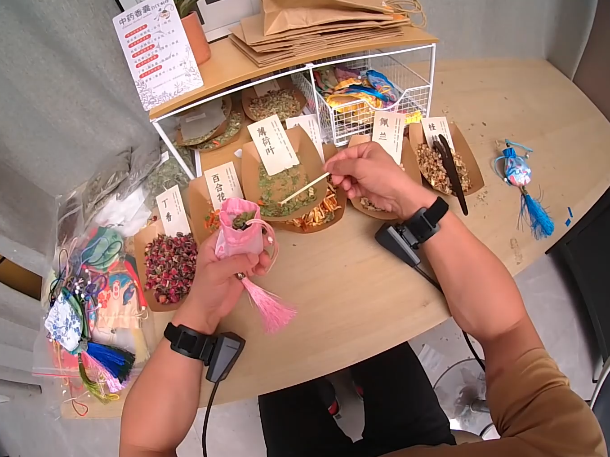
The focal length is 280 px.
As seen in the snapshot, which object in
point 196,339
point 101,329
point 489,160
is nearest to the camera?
point 196,339

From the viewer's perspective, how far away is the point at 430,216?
12.39 inches

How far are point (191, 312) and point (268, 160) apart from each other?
0.271 m

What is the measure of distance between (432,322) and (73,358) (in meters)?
0.579

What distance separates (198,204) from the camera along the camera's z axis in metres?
0.437

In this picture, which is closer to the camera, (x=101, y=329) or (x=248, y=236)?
(x=248, y=236)

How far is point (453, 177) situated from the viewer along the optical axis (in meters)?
0.405

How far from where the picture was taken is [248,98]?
0.564m

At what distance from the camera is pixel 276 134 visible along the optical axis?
447 millimetres

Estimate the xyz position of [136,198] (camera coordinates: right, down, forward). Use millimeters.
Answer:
(-345, -64, 489)

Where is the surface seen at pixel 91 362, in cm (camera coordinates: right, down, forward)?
(-33.2, 21.3, 29.8)

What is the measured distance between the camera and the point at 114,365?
1.000ft

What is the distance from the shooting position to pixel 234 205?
13.23 inches

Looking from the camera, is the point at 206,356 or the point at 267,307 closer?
the point at 206,356

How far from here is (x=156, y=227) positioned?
433 mm

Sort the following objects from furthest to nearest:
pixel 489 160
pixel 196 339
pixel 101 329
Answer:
pixel 489 160
pixel 101 329
pixel 196 339

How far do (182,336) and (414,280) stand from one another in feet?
1.053

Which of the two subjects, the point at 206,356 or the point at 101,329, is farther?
the point at 101,329

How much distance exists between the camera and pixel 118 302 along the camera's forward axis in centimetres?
36.2

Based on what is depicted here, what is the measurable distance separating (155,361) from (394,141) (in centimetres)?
50.0

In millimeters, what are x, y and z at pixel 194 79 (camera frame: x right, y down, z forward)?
(-154, -219, 335)

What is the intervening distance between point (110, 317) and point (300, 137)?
43.6 cm

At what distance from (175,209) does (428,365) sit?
1036 millimetres
